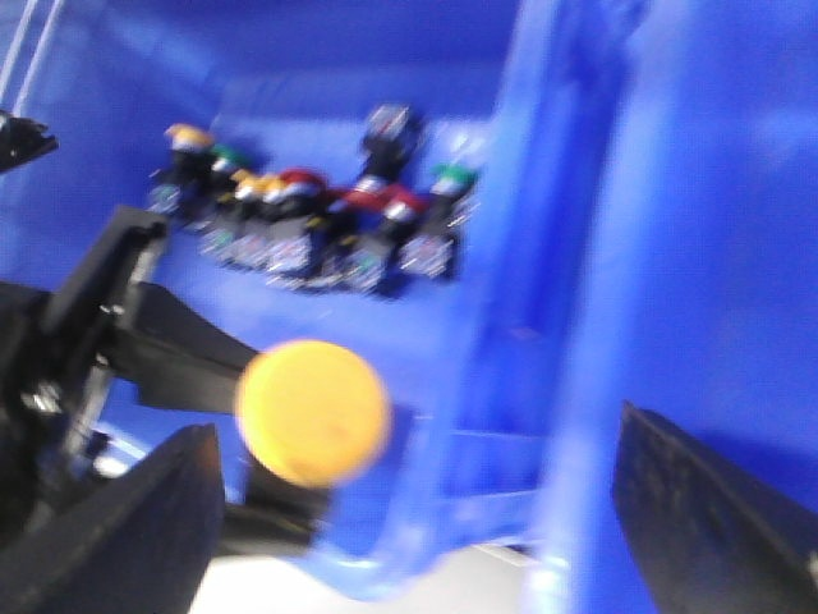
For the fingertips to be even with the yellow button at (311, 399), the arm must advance 4.8 cm.
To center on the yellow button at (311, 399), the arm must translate left.
